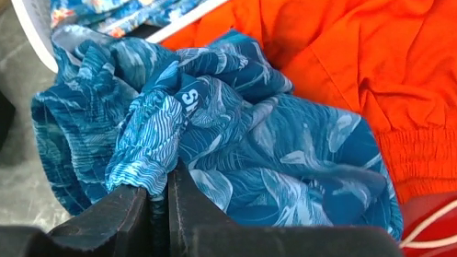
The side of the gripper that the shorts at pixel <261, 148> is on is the right.
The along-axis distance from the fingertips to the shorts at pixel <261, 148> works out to 2.8 cm.
